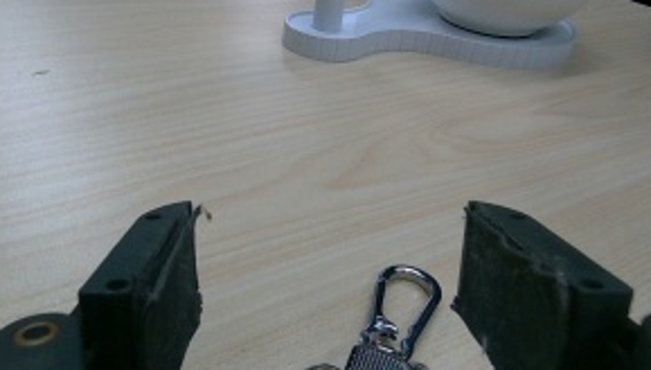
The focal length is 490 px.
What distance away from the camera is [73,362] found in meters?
0.056

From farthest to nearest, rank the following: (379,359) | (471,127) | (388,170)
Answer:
1. (471,127)
2. (388,170)
3. (379,359)

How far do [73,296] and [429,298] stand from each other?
111 millimetres

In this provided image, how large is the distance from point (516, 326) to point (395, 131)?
0.176m

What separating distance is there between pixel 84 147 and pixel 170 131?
0.038 metres

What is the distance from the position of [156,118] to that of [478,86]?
0.198m

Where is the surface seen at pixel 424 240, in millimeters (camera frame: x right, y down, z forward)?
(37, 21, 186)

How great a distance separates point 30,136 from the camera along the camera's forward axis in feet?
0.657

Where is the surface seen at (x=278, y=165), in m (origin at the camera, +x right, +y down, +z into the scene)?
(-0.021, -0.008, 0.211)

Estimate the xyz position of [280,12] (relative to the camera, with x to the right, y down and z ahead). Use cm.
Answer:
(-3.5, -13.3, 38.0)

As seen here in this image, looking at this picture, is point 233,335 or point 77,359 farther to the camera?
point 233,335

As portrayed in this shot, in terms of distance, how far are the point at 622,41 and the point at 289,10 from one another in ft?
0.947

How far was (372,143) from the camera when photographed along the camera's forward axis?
0.783ft

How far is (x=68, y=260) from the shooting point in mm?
150

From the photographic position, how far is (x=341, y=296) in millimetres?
156

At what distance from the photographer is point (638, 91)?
1.147ft

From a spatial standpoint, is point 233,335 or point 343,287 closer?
point 233,335

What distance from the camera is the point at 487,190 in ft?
0.725

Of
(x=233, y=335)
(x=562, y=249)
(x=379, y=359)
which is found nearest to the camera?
(x=562, y=249)

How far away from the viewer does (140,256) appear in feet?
0.242

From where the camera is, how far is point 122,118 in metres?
0.223

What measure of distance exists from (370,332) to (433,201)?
0.082m

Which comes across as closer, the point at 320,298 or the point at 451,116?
the point at 320,298
